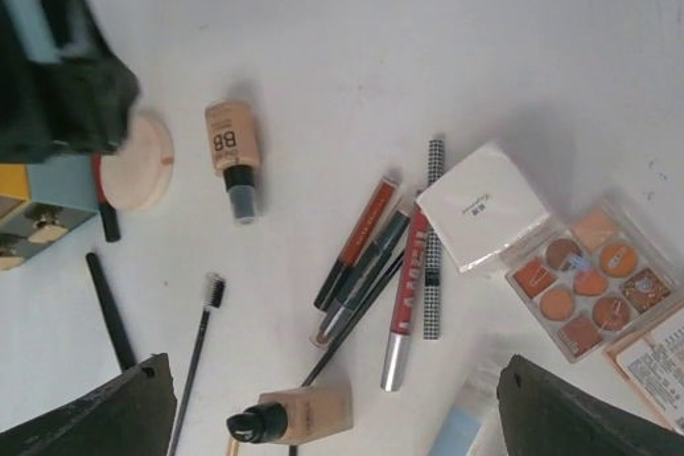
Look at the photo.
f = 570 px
(1) How much is the distance from the foundation bottle seen at (x=304, y=414) to the reddish-pan palette seen at (x=592, y=282)? (Unit: m) Just the number.
Solution: 0.186
(2) distance camera the thin black brush seen at (x=215, y=284)
(Unit: m) Just the number.
Solution: 0.474
(3) How wide is the foundation bottle seen at (x=304, y=414) where the fingers would close on it? (Unit: m) Just the number.
Solution: 0.033
